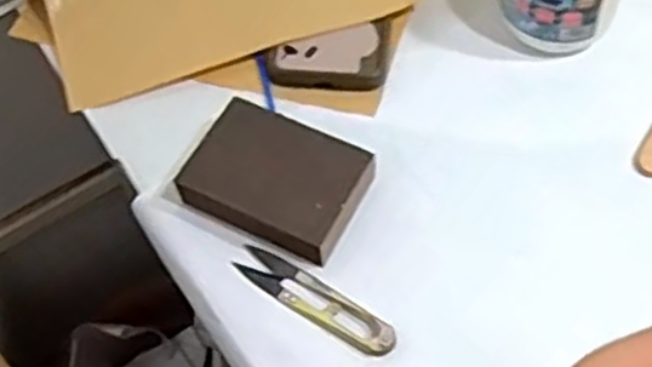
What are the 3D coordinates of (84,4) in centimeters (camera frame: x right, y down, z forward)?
(-16.0, -11.9, 58.0)

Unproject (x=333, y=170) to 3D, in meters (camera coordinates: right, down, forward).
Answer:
(0.005, -0.008, 0.496)

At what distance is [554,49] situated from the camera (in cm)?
56.0

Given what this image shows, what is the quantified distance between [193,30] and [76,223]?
42.2 cm

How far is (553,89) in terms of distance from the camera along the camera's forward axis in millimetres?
546

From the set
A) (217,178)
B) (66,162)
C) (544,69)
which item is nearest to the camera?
(217,178)

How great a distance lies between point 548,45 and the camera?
0.559 meters

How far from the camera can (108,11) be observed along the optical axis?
0.584 metres

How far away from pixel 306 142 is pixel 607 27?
22.1cm

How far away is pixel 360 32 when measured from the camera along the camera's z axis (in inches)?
22.35

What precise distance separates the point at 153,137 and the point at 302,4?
150mm

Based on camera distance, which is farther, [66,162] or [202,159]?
[66,162]

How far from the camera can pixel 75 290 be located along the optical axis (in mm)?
971

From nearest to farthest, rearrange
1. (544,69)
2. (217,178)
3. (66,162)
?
(217,178) < (544,69) < (66,162)

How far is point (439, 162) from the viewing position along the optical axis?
52.5cm

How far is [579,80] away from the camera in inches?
21.55

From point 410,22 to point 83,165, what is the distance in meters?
0.463

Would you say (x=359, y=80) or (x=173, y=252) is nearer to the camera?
(x=173, y=252)

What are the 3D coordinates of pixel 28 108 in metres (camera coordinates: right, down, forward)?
(-0.274, -0.070, 0.816)

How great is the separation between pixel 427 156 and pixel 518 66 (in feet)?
0.308

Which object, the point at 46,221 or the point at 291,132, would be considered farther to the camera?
the point at 46,221

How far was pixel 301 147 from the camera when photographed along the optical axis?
0.508 m

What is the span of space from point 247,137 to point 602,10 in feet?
0.777
